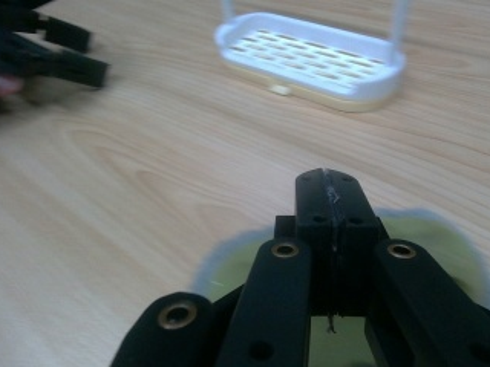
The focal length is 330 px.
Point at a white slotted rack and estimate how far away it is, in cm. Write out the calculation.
Pixel: (311, 58)
Opposite edges: (221, 55), (405, 55)
Apparent span = 405 - 221 = 184 px
Actual span ≈ 15.3 cm
Depth = focal length · actual span / apparent span = 330 · 15.3 / 184 = 27.4 cm
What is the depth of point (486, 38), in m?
0.30
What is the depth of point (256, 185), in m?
0.22
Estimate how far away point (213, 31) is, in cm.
35.5
